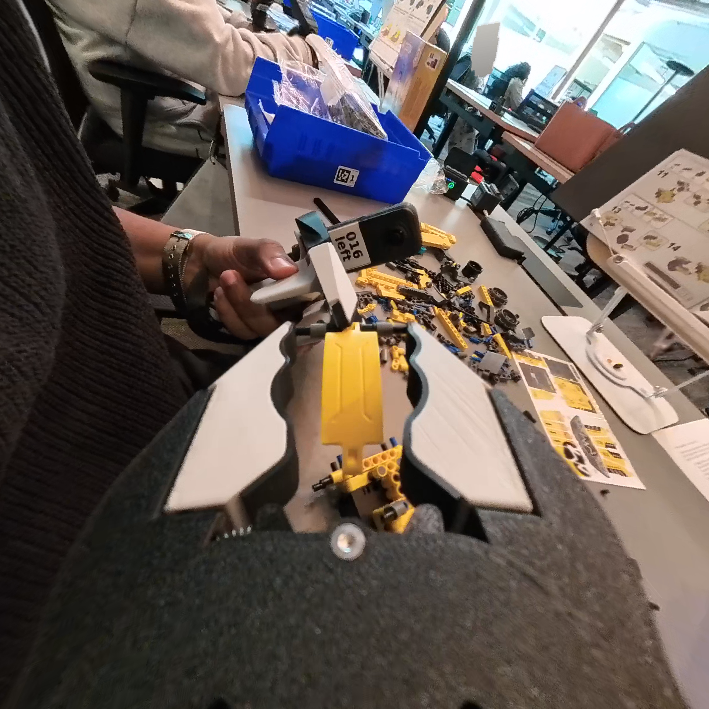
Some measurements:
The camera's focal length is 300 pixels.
(1) Between the stand at (650, 286) and the blue bin at (326, 153), which is further from where the shot was taken?
A: the stand
B: the blue bin
Solution: B
(2) Straight-line distance, the blue bin at (326, 153) to the table at (268, 199)?
A: 22.5 cm
B: 12.8 cm
Solution: B
(3) Tell me which of the point at (261, 4) and the sticker sheet at (568, 414) sits nearer to the lens.
A: the sticker sheet at (568, 414)
B: the point at (261, 4)
Solution: A
(4) How far back from the lens is the table at (268, 199)?
A: 24.3 cm
B: 44.7 cm
Solution: B
(5) Guess how far the point at (517, 336) is from the lens.
A: 25.1 cm
B: 44.6 cm
Solution: B
(6) Which one is more distant from the lens: the point at (570, 9) or the point at (136, 403)?
A: the point at (136, 403)
B: the point at (570, 9)
Solution: B
(7) For this image, determine the depth of the point at (87, 270).
A: 17.0 cm
B: 11.3 cm
Solution: A
